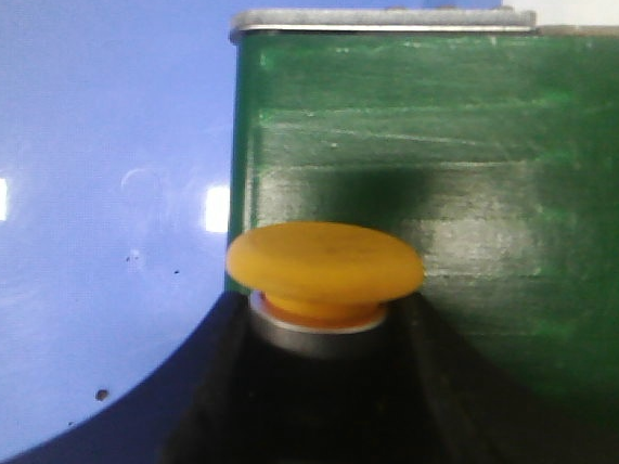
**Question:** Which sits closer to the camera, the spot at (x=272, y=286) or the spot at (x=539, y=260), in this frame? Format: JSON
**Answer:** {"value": "spot at (x=272, y=286)"}

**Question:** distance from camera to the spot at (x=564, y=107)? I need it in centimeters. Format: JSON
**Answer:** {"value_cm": 13.7}

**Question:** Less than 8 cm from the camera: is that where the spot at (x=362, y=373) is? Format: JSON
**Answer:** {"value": false}

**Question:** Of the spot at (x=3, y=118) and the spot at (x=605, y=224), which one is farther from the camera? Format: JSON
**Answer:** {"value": "spot at (x=3, y=118)"}

